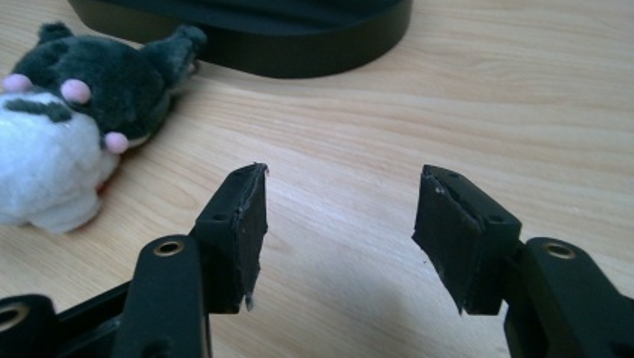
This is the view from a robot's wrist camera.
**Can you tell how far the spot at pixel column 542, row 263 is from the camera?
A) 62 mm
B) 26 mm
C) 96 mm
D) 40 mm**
A

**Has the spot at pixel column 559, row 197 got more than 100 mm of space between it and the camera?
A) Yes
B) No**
A

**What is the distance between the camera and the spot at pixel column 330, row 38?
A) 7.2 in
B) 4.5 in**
A

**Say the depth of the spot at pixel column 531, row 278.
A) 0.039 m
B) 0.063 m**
B

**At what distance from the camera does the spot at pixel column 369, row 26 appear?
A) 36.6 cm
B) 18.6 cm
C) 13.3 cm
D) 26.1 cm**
B

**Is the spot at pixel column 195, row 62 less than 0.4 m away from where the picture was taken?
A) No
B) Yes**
B

